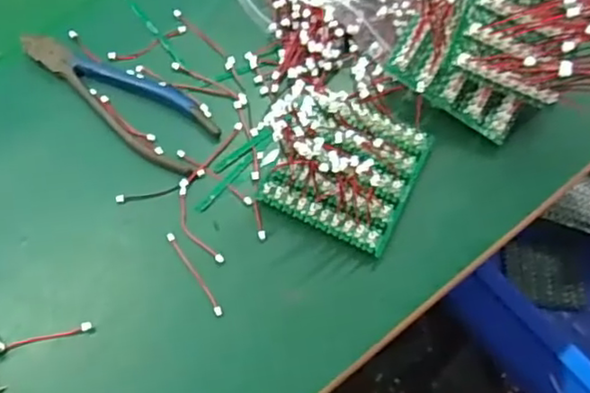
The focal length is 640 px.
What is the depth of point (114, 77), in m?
0.403
